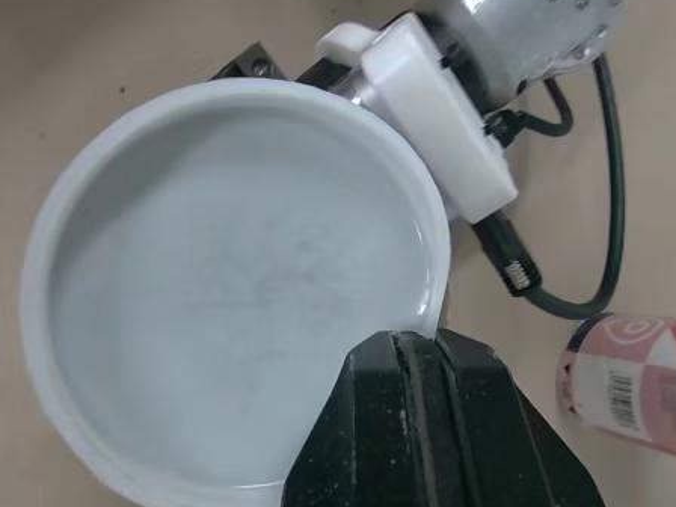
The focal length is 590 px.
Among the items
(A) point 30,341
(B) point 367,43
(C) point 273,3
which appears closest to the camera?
(A) point 30,341

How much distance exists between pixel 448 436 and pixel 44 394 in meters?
0.060

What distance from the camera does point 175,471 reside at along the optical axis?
0.316 feet

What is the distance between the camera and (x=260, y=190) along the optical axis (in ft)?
0.340

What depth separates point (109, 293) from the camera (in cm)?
9.8

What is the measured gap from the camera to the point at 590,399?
28.2cm

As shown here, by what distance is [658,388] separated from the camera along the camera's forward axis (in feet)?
0.809

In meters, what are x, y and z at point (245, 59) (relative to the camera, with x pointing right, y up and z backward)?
(-0.028, 0.059, -0.187)

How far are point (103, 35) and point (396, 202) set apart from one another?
160 mm

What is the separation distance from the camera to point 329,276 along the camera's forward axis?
10.8 centimetres

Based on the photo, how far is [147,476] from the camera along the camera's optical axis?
9.3 cm

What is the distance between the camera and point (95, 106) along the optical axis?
0.215m

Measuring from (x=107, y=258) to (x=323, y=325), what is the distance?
38mm

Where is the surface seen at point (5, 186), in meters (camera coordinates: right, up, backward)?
(-0.113, 0.023, -0.206)

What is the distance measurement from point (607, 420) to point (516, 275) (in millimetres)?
138

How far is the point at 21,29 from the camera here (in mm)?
206

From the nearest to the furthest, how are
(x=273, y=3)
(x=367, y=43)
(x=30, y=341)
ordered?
(x=30, y=341), (x=367, y=43), (x=273, y=3)

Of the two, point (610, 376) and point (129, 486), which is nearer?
point (129, 486)

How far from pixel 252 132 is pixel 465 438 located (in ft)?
0.197

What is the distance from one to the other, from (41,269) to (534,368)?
0.264 meters

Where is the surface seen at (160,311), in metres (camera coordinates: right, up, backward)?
(-0.031, -0.010, -0.103)

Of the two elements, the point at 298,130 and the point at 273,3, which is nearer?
the point at 298,130

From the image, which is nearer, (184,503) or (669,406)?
(184,503)
